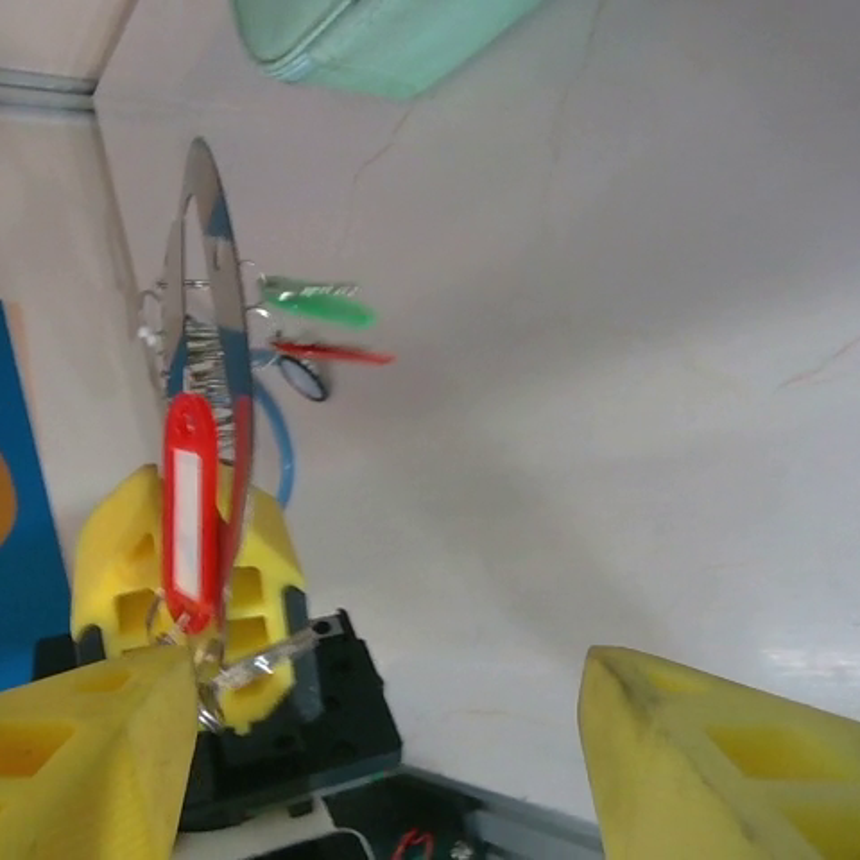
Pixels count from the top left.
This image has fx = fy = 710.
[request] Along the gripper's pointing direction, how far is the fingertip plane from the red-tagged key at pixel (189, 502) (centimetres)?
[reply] 5.1 centimetres along the approach axis.
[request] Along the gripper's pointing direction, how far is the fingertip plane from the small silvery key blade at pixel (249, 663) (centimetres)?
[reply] 5.2 centimetres along the approach axis.
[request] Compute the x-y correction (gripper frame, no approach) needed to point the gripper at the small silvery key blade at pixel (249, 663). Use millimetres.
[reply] Shift 32 millimetres left and 50 millimetres down.
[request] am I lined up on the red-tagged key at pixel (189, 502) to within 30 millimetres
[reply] no
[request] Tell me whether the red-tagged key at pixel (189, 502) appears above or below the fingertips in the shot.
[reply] In the shot, the red-tagged key at pixel (189, 502) is above the fingertips.
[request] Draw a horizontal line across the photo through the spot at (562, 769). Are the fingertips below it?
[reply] No.
